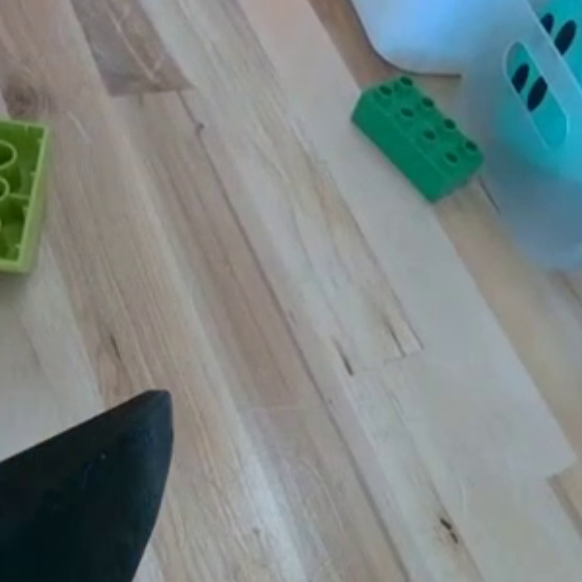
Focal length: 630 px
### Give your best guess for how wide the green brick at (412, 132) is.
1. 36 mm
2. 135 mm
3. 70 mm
1.

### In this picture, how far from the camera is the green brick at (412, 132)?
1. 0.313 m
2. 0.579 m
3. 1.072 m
1.

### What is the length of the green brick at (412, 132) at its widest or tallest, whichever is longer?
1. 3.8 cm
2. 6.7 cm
2.

